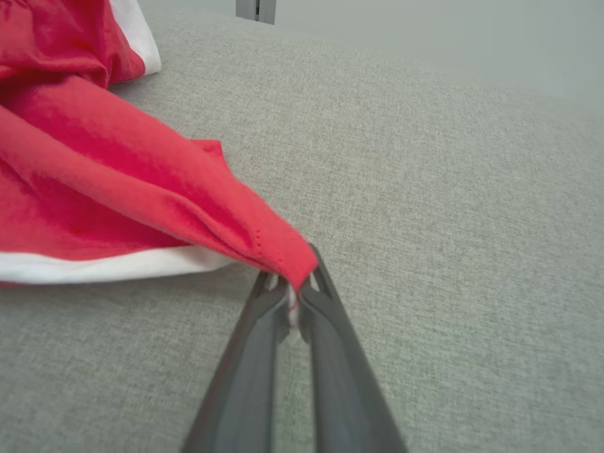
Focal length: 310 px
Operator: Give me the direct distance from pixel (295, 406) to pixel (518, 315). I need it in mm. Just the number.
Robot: 104
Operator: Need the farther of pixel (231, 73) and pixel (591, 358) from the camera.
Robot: pixel (231, 73)
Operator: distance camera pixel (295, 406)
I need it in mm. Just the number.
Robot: 103
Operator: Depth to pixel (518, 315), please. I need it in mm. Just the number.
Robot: 138
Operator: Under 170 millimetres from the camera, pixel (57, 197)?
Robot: yes
